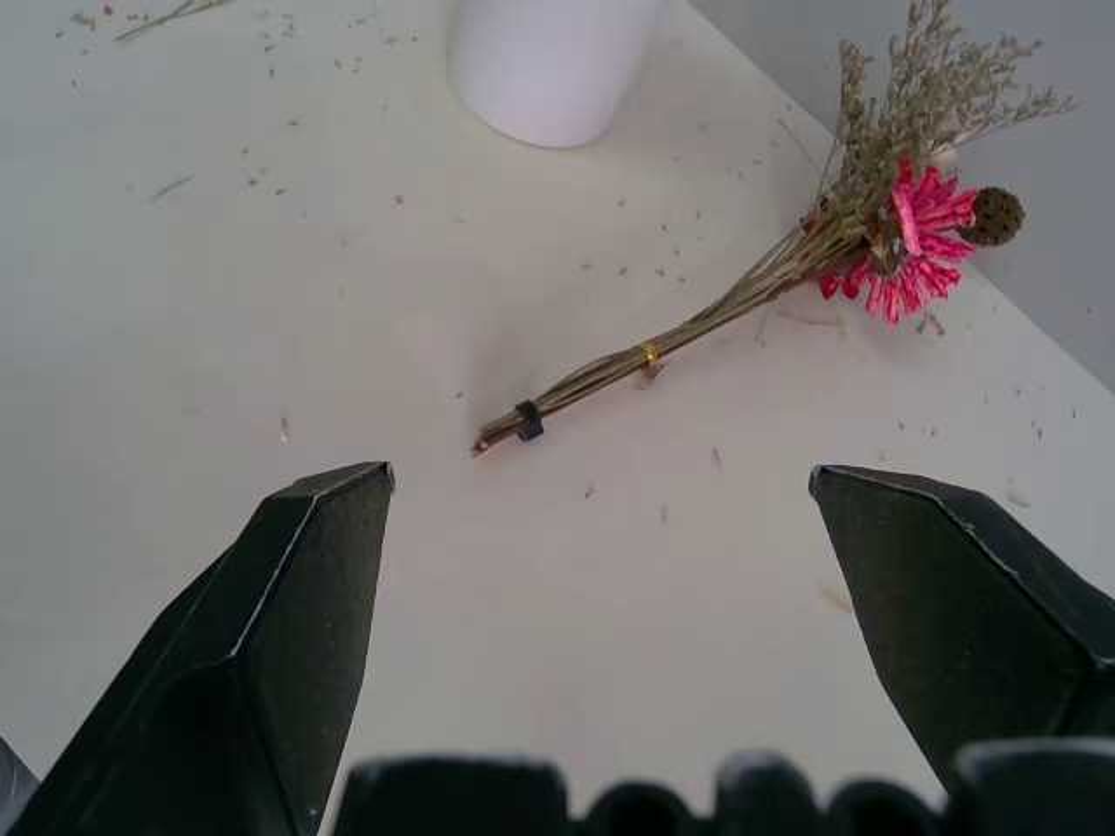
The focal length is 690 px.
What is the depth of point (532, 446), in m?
0.22
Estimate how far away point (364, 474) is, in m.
0.09
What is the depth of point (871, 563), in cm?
8.8
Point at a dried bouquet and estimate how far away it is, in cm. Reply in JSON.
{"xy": [873, 235], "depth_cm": 25.7}
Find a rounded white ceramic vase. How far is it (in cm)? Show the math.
Location: (544, 68)
Edge pixels: (450, 73), (636, 73)
Apparent span = 636 - 450 = 186 px
Physical span ≈ 7.3 cm
Depth = focal length * physical span / apparent span = 690 * 7.3 / 186 = 27.1 cm
